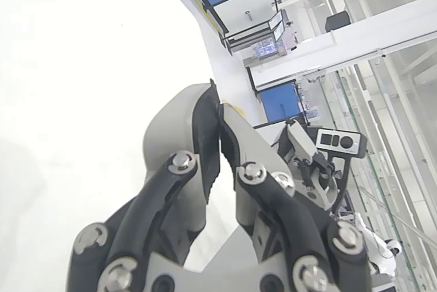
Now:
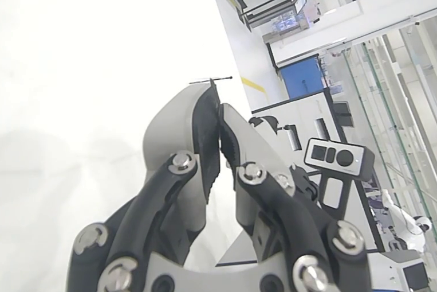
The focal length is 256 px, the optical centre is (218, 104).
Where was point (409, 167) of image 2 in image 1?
[381, 191]
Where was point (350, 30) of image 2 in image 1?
[324, 58]
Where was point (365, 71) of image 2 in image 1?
[339, 98]
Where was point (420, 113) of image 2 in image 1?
[388, 139]
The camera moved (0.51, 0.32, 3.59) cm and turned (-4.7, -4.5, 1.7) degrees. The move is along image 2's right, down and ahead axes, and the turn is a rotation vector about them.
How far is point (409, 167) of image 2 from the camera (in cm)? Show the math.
Same point in image 1: (381, 191)
Lens distortion: small
Corrected for the turn = (381, 191) rotated by (4.7, 4.5, -1.7) degrees = (409, 167)
Disparity in x = 409 - 409 = 0 px, too small to triangulate
Depth by eye ≈ 459.3 cm
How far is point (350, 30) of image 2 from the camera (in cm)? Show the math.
Same point in image 1: (324, 58)
Lens distortion: small
Corrected for the turn = (324, 58) rotated by (4.7, 4.5, -1.7) degrees = (349, 30)
Disparity in x = 349 - 350 = -1 px, too small to triangulate
Depth by eye ≈ 366.7 cm
